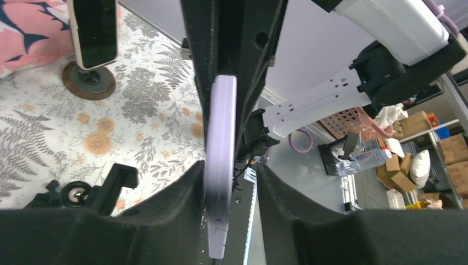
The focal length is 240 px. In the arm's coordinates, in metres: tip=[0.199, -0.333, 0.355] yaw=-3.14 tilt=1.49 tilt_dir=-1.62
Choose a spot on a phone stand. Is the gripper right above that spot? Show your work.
Phone stand: at (90, 84)
Where the gripper would land: (112, 243)
Gap right in the picture ≈ -0.123 m
Gap up in the picture ≈ 0.275 m
Picture right, in the arm's axes = (cos(yaw), sin(yaw)) = (cos(-3.14), sin(-3.14)) = (-1.000, -0.002)
Picture up, in the arm's axes = (-sin(yaw), cos(yaw)) = (0.002, -1.000)
Move = gap right × picture right + gap up × picture up = -0.123 × (-1.000, -0.002) + 0.275 × (0.002, -1.000) = (0.124, -0.275) m
Goal = tip + move = (0.199, -0.333) + (0.124, -0.275) = (0.323, -0.608) m
Length of the move = √(0.124² + (-0.275)²) = 0.302 m
Lined up (within 0.02 m)? 0.302 ≥ 0.02, so no
